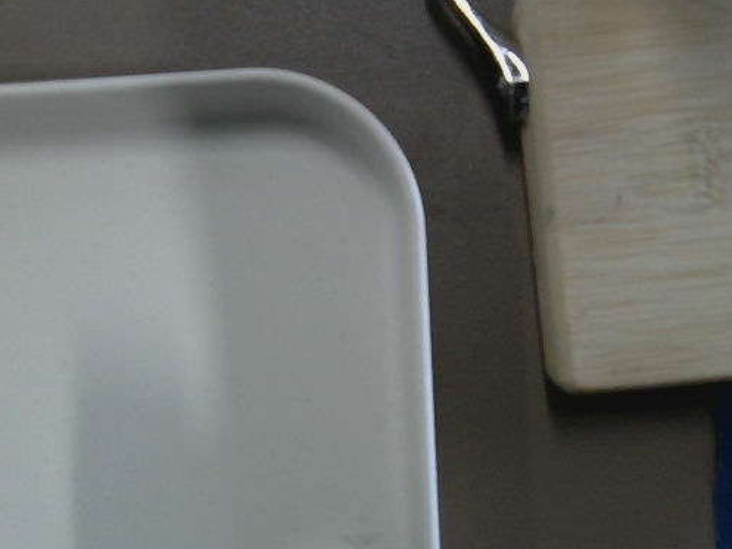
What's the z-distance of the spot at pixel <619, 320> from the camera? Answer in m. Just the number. 0.137
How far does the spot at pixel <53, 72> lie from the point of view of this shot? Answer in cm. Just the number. 15.5
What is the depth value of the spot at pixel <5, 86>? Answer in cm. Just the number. 15.5
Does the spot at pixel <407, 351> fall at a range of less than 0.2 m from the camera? Yes
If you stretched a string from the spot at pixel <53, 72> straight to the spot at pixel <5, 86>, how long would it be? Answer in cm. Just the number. 1.1
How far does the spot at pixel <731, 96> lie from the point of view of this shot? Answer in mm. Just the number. 134
